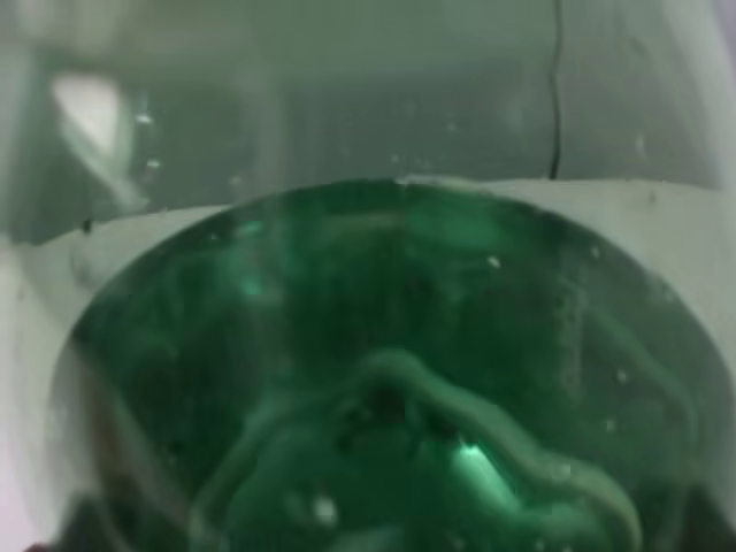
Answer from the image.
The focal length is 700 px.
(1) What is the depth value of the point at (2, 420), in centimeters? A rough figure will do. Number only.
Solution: 28
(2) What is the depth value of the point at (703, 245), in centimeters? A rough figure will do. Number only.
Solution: 35
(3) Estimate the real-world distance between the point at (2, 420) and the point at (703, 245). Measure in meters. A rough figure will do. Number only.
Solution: 0.33
